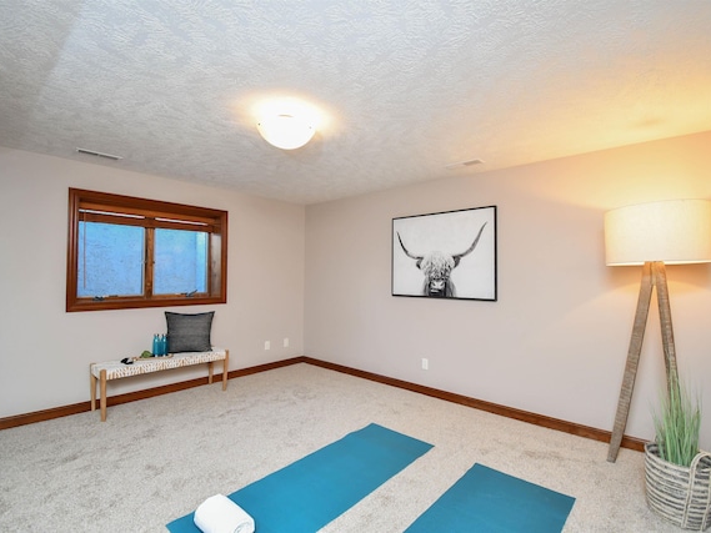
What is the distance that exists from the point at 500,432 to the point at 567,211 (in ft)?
6.49

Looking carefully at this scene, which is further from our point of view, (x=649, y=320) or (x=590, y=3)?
(x=649, y=320)

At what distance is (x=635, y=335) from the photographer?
2.49 metres

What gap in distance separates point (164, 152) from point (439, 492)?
339 centimetres

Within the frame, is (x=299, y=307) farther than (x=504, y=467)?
Yes

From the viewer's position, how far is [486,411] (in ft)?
11.3

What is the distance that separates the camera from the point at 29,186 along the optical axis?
3.25 metres

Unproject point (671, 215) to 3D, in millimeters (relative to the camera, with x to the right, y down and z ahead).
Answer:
(1929, -313, 2133)

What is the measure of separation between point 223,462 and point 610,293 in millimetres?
3205

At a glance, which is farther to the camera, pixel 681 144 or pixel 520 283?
pixel 520 283

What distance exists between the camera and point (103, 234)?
12.5 ft

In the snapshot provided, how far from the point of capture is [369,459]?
2.56m

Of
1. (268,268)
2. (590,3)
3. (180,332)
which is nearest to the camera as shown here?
(590,3)

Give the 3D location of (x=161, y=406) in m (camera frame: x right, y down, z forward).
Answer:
(-1.91, 1.38, 3.62)

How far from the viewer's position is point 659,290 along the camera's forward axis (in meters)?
2.40

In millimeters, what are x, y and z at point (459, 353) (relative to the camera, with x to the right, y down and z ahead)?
(1091, 915, 3734)

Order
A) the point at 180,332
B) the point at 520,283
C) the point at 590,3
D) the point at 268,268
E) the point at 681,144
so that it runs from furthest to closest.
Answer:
1. the point at 268,268
2. the point at 180,332
3. the point at 520,283
4. the point at 681,144
5. the point at 590,3

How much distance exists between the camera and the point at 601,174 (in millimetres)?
2888

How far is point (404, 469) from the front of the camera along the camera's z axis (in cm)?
243

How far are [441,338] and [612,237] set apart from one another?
1961mm

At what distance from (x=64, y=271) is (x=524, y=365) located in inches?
172

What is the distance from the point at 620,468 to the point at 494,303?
5.08 ft

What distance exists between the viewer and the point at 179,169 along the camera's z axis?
371 centimetres
